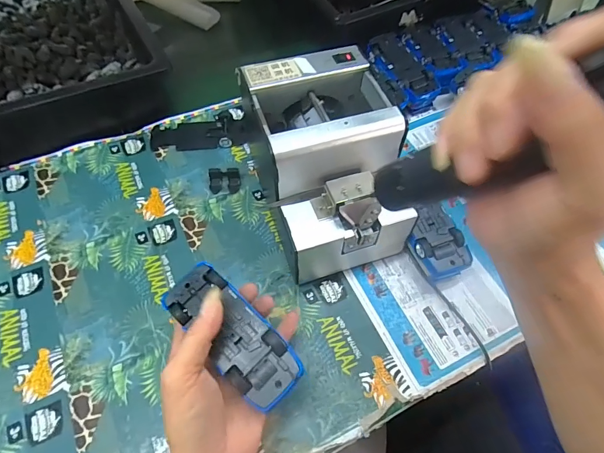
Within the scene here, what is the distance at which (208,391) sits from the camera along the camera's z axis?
0.882ft

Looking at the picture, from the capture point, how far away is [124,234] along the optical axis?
435mm

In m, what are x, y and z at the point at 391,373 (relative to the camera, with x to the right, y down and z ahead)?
(0.086, 0.140, 0.356)

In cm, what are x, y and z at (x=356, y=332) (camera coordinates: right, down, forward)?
(5.5, 10.7, 37.7)

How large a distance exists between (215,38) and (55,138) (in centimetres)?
41.8

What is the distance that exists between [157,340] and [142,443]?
3.43 inches

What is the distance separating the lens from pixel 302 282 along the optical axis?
1.321ft

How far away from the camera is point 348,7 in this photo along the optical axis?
61.0 cm

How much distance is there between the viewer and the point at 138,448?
325 mm

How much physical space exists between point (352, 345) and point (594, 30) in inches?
12.13

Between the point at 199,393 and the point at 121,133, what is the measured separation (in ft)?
1.31

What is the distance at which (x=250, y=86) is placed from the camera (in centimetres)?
34.7

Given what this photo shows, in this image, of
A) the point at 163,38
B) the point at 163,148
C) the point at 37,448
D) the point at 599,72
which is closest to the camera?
the point at 599,72

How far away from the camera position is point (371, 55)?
553mm

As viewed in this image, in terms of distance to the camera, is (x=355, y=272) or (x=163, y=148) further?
(x=163, y=148)

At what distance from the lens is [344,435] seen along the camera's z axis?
32.6 centimetres

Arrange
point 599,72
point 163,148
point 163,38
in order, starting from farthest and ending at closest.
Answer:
point 163,38
point 163,148
point 599,72

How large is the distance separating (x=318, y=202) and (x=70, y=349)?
0.910 feet

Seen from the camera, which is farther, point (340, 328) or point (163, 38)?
point (163, 38)

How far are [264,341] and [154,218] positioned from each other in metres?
0.23

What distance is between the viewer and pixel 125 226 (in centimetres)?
44.0

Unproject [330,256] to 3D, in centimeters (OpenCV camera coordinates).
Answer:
(3.2, 3.4, 41.8)

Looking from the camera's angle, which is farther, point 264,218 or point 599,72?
point 264,218
